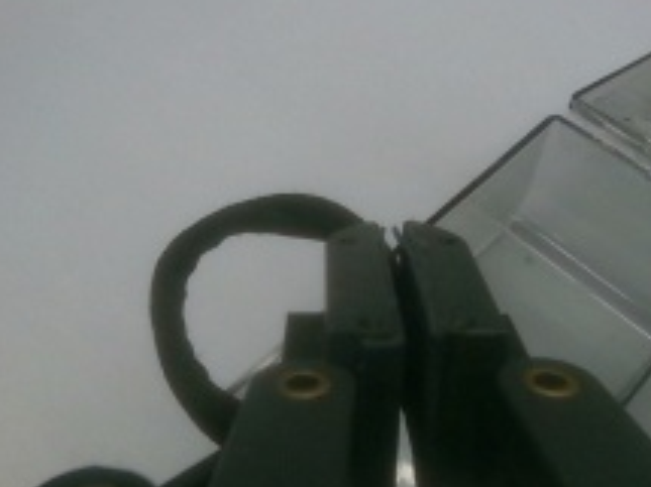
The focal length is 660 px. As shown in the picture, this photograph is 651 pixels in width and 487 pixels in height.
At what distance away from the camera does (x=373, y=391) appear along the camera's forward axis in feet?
0.242

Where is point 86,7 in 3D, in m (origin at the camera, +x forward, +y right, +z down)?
(0.293, -0.107, -0.106)

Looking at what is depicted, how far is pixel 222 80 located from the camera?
265 millimetres

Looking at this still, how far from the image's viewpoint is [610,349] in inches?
7.57

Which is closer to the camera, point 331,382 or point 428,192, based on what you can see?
point 331,382

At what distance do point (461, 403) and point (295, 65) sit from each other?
0.217m

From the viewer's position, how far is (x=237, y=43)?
0.277 meters

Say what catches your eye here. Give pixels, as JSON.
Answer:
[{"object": "black elastic band", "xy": [180, 310]}]

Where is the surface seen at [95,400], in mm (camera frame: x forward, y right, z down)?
(193, -67, 46)

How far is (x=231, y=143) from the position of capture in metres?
0.246

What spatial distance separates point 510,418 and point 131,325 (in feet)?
0.528

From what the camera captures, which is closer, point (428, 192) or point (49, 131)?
point (428, 192)

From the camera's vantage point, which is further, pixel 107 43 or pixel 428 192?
pixel 107 43

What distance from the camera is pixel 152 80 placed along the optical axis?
0.266 m

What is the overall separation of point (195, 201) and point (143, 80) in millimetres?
68

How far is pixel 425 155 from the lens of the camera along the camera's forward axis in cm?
24.0

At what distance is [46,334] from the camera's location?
205mm

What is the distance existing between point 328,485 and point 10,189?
0.218 m
